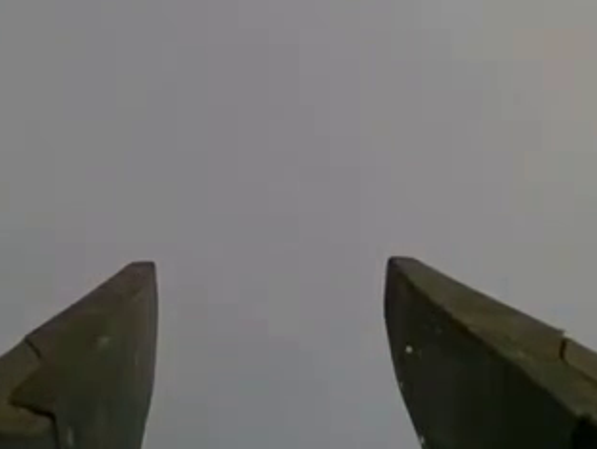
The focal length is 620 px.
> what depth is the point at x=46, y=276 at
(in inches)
Maybe 6.4 in.
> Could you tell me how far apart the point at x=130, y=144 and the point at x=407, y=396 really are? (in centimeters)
Around 11.9 cm, point to point.
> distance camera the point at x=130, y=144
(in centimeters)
Approximately 18.5 cm.
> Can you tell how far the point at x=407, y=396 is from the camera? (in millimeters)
Its depth is about 103 mm.
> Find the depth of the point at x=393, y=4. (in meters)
I'd say 0.253 m.
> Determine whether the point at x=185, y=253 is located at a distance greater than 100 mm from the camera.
yes
